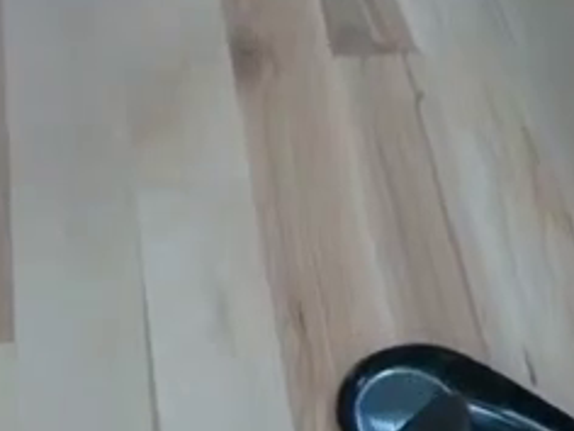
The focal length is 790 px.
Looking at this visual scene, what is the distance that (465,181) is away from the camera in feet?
1.086

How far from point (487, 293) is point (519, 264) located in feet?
0.066

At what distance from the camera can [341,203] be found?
32.3 centimetres

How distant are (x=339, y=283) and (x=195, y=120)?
0.297ft

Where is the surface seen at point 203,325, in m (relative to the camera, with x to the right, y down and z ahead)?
(-0.029, 0.040, 0.295)

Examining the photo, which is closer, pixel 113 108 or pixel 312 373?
pixel 312 373

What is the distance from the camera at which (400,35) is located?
1.208 feet

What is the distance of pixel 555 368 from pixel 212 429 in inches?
5.10

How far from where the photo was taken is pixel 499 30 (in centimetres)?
37.5

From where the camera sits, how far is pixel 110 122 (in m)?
0.336

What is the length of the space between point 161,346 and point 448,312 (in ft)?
0.348

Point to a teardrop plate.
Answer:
(397, 400)

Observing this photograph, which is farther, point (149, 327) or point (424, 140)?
point (424, 140)

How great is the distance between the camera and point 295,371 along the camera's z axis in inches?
11.29

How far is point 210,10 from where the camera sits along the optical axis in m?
0.368

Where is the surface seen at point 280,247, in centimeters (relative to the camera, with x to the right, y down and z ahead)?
(-0.1, 1.2, 31.2)

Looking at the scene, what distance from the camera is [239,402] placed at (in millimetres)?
281
